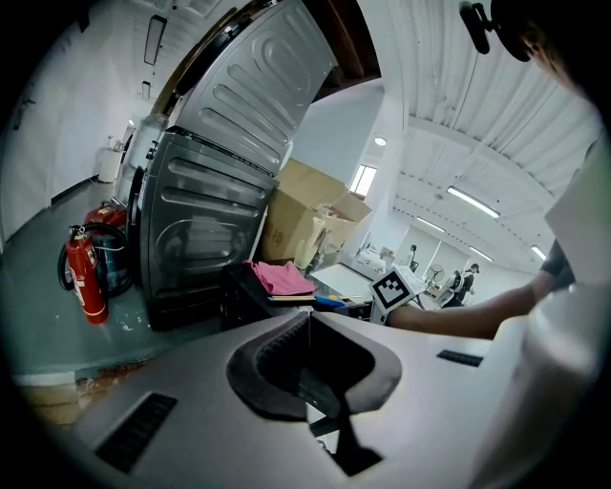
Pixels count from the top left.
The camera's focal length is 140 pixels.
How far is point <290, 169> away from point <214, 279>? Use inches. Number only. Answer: 28.8
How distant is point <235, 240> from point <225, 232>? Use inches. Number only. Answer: 2.8
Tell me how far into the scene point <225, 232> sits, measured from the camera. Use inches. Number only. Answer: 22.7
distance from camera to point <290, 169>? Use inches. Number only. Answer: 31.5
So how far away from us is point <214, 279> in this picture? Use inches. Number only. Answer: 24.5
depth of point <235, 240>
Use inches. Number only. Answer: 25.0
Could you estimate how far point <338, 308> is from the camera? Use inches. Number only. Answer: 12.2
